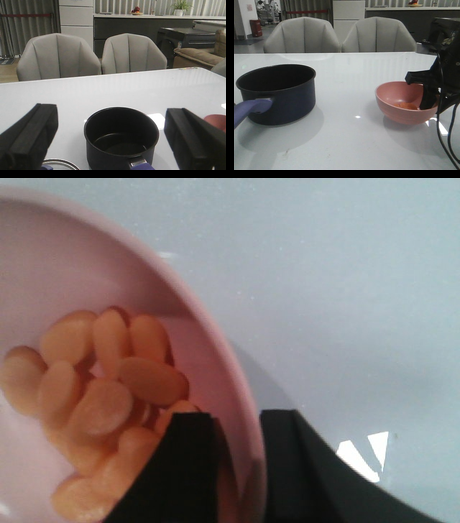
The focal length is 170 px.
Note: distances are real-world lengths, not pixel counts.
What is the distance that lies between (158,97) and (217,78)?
1.487 ft

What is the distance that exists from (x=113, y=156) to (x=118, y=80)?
562 mm

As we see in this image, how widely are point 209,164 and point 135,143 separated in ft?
1.378

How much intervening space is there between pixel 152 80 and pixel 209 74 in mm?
365

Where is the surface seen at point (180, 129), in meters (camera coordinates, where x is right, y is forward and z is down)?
(0.034, 0.087, 0.026)

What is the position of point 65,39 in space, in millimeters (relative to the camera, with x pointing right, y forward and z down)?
(-317, 1143, -247)

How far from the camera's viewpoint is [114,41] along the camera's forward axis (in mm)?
1238

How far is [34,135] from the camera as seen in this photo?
0.078 metres

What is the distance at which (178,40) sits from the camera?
81.56 inches

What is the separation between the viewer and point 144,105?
0.668m

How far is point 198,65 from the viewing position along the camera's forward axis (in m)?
1.685

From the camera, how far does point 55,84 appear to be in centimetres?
80.7

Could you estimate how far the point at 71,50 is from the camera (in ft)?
3.737

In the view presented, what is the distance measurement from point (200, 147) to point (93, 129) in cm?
39.5

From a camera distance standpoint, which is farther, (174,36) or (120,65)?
(174,36)

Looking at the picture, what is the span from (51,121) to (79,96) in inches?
24.68

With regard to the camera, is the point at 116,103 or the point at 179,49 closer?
the point at 116,103

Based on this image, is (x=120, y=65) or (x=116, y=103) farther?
(x=120, y=65)

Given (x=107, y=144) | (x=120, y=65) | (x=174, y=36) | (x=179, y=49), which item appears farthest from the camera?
(x=174, y=36)

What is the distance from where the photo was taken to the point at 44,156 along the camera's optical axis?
0.284 ft

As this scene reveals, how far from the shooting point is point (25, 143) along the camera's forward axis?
7.3 centimetres

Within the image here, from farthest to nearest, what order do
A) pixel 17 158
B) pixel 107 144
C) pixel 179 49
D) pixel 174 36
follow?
pixel 174 36
pixel 179 49
pixel 107 144
pixel 17 158

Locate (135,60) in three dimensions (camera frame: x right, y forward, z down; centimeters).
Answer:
(16.5, 129.1, -12.2)
